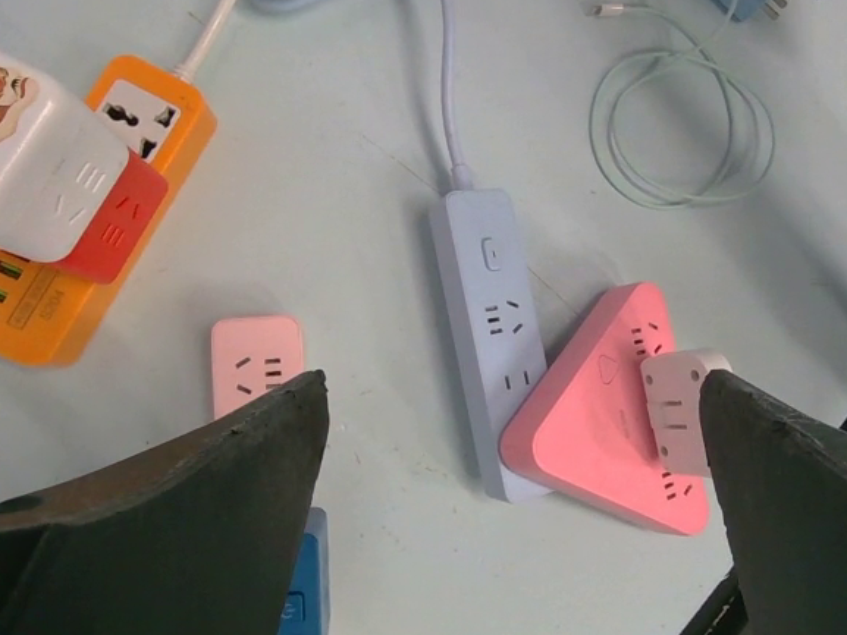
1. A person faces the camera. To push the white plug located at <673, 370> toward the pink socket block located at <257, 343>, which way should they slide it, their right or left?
right
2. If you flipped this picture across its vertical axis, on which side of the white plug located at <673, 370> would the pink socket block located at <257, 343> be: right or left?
right
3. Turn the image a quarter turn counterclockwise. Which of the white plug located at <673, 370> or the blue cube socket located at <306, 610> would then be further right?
the blue cube socket
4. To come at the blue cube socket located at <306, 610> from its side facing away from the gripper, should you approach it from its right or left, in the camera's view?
left
